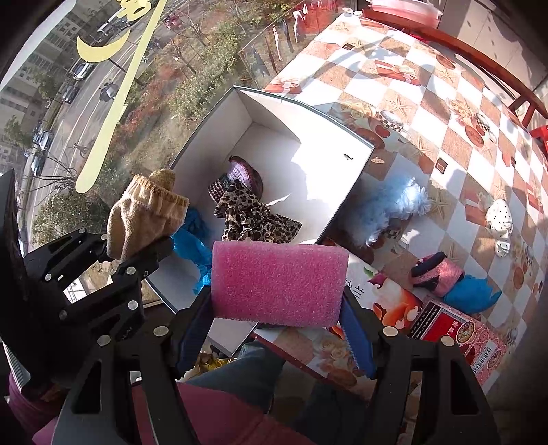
Query: Relative to the photo, should the box at (308, 113) be pushed down or up so it arrives at the leopard-print cloth at (253, 215)?
Result: down
Query: Hey, in this wrist-cam shot, is the pink foam sponge down or up from the leopard-print cloth at (253, 215)?
Result: down
Query: Quick one: is the pink foam sponge closer to the lens than the box at (308, 113), or farther?
Result: closer
